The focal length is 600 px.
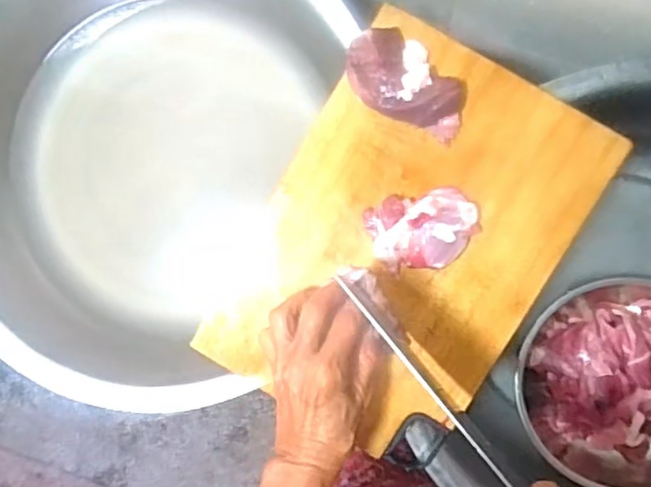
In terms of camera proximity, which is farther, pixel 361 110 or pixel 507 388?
pixel 507 388

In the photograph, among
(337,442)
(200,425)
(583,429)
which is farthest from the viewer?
(200,425)

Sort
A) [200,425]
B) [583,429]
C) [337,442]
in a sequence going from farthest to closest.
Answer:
[200,425], [583,429], [337,442]

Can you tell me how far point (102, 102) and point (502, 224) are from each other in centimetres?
40.9

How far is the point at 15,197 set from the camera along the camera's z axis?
0.610 m

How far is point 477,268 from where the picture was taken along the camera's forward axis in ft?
1.608

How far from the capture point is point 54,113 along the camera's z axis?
1.984 feet

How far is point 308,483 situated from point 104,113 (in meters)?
0.414

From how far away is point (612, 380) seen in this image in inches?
22.60

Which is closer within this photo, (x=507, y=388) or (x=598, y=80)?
(x=598, y=80)

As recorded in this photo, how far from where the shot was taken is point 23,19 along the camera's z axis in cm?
56.4

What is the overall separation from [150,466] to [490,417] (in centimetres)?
86.3

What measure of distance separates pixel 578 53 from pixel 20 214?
564mm

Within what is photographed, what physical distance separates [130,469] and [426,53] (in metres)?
1.087

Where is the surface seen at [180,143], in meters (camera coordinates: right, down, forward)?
(-0.152, -0.104, 0.628)

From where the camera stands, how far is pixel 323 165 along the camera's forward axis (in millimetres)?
497

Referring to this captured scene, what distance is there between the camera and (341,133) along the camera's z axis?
1.615 ft

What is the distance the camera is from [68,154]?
0.614 metres

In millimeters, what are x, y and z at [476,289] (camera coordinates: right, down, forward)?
(123, 38, 490)

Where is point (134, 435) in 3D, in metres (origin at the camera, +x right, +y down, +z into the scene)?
(-0.386, 0.389, 1.214)

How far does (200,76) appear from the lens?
0.610 m

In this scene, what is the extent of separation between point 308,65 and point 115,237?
27.1cm

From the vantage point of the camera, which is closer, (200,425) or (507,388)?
(507,388)
